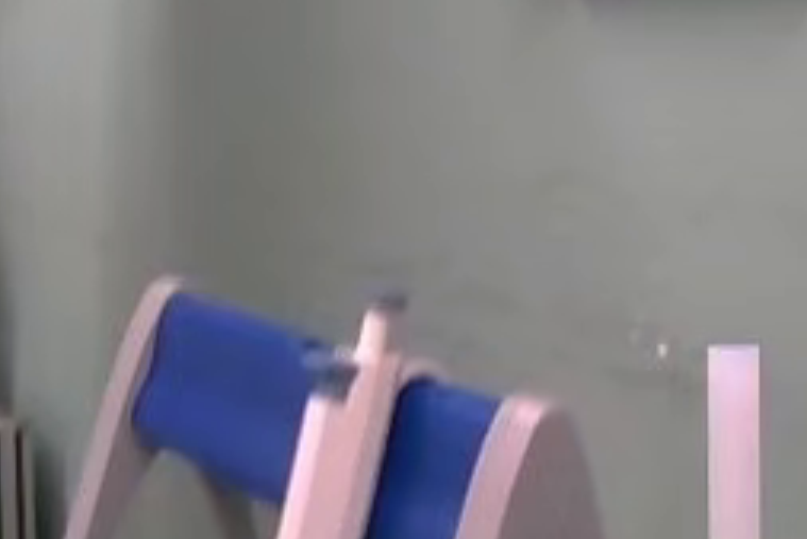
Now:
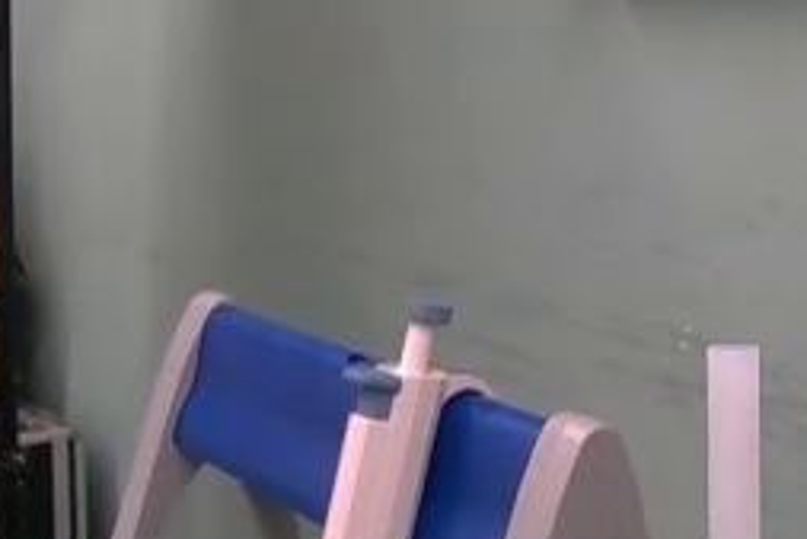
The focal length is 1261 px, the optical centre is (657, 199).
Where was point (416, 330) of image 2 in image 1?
[373, 316]
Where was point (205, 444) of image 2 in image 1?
[162, 431]
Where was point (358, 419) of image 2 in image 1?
[317, 404]
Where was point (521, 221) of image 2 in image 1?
[475, 213]
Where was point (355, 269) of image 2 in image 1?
[309, 260]
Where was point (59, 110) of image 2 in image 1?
[7, 99]
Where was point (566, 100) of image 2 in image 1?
[520, 93]
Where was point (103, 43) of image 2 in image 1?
[53, 32]
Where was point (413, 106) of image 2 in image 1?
[368, 98]
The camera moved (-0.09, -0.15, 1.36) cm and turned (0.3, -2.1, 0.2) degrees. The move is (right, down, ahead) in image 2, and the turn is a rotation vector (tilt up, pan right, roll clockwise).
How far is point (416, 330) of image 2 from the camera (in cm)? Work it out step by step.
Same point in image 1: (373, 316)
Lens distortion: small
Without the rotation = (373, 316) rotated by (-0.3, 2.1, -0.2) degrees = (421, 323)
Parallax in y = 323 - 330 = -7 px, too small to triangulate
Estimated depth ≈ 46.0 cm
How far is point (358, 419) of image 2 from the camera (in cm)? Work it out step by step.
Same point in image 1: (317, 404)
Lens distortion: small
Without the rotation = (317, 404) rotated by (-0.3, 2.1, -0.2) degrees = (367, 410)
Parallax in x = 367 - 358 = 9 px, too small to triangulate
Estimated depth ≈ 44.8 cm
